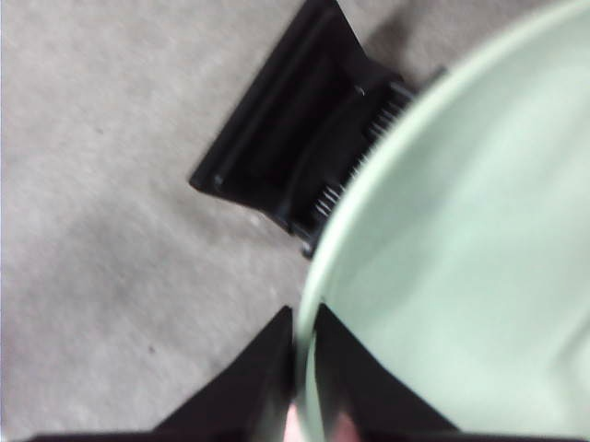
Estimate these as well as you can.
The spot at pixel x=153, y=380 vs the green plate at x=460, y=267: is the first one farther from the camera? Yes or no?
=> yes
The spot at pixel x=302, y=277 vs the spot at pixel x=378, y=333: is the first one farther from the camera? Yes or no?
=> yes
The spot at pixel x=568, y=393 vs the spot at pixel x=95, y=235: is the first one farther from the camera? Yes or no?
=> no
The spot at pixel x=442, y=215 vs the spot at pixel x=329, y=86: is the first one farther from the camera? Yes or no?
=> no
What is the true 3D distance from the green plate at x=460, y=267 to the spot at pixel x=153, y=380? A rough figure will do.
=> approximately 24cm
